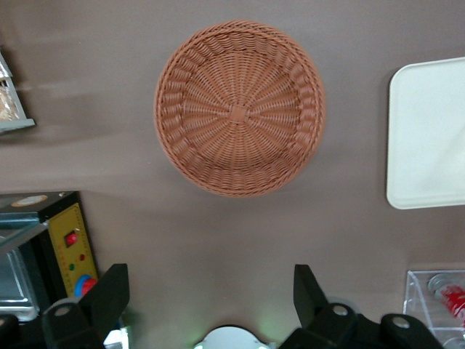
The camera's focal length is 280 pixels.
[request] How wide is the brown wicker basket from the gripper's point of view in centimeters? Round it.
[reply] 29 centimetres
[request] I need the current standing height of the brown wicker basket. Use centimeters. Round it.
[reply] 6 centimetres
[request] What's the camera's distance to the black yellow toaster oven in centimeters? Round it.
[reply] 51 centimetres
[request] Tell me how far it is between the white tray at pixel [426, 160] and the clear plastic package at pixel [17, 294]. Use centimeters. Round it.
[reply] 85 centimetres
